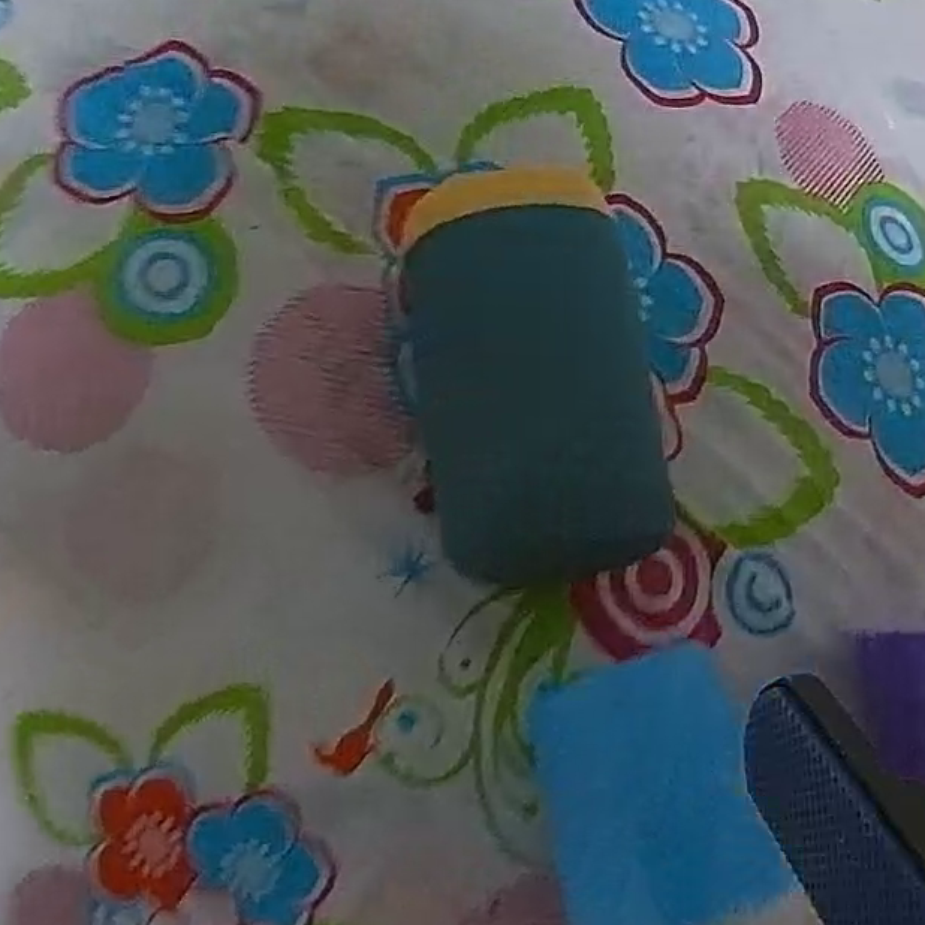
the tall dark teal cup located at x=536, y=389 len - 11.8 centimeters
grip width for the tall dark teal cup located at x=536, y=389 - 6.7 centimeters
depth reading for the tall dark teal cup located at x=536, y=389 - 23.9 centimeters
